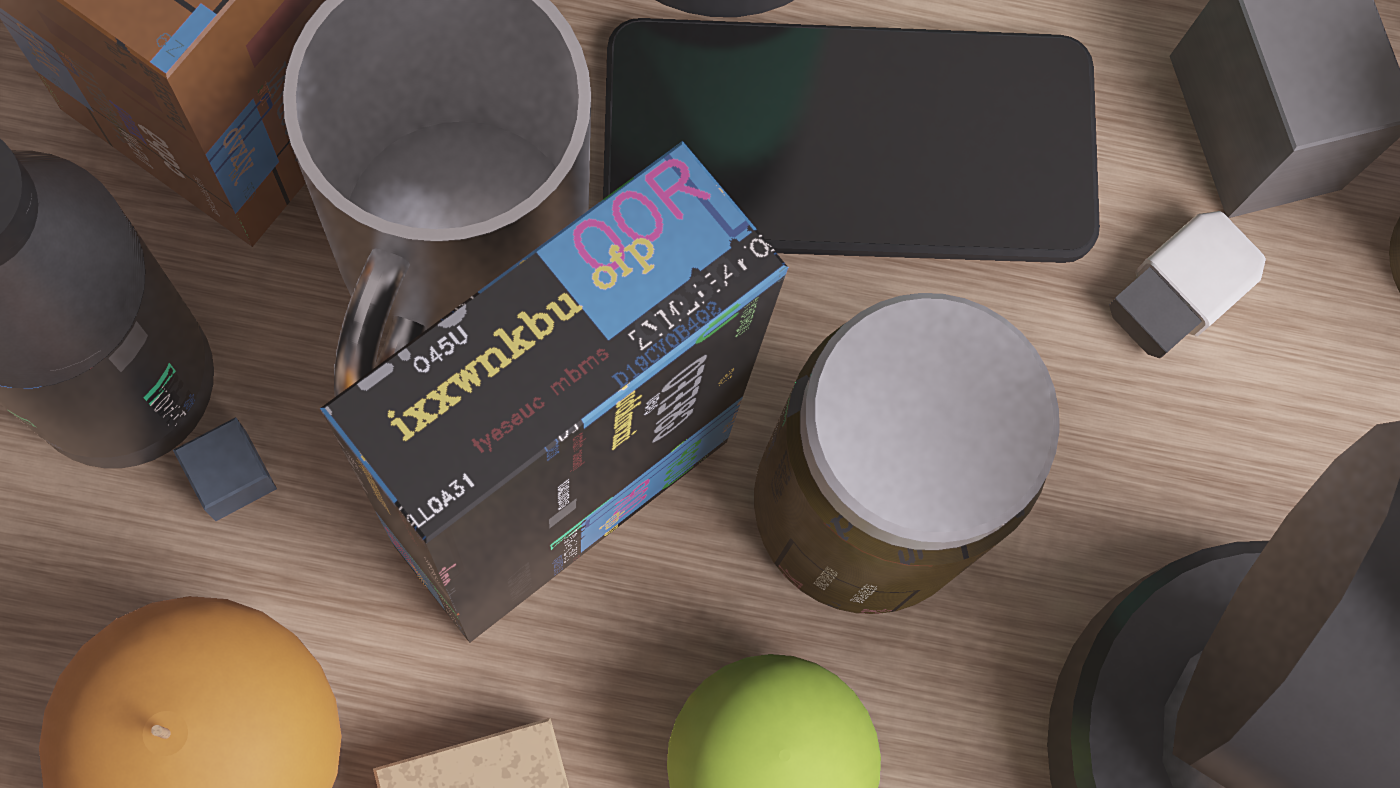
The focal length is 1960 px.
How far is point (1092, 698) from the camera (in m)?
0.523
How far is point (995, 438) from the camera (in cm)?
45.6
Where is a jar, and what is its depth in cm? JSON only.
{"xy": [905, 452], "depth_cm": 45.4}
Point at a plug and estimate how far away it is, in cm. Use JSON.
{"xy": [1188, 283], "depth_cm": 57.3}
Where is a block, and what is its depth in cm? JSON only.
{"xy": [224, 469], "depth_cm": 53.9}
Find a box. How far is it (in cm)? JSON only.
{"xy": [564, 390], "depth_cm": 39.6}
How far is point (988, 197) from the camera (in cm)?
58.4
